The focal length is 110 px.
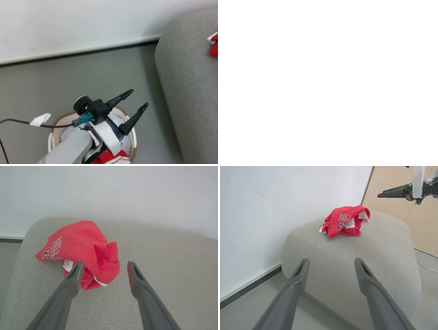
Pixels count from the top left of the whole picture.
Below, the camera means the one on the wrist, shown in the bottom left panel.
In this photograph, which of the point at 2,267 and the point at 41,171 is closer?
the point at 41,171

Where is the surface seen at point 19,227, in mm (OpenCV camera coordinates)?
(-436, -100, 522)

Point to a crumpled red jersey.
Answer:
(80,243)

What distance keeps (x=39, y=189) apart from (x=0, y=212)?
0.23 metres

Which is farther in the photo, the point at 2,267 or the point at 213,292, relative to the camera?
the point at 2,267

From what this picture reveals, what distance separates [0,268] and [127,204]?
0.69m

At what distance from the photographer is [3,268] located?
1.705ft

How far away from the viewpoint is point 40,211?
1.530 ft

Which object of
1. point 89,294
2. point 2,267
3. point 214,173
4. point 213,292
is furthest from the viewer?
point 2,267

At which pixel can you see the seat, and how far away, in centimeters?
(177, 257), 35.9 centimeters

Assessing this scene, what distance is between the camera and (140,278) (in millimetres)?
83

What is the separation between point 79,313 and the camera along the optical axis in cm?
20.6

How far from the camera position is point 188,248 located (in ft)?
1.33

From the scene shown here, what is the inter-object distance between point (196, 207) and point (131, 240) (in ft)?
1.21

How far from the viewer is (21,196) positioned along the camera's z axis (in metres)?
0.41

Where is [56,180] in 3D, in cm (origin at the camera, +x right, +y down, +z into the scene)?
(-17.7, -22.6, 37.6)

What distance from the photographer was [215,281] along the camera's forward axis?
0.34 metres

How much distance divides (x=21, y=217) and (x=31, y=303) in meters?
0.45

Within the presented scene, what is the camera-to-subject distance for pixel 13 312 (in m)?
0.17
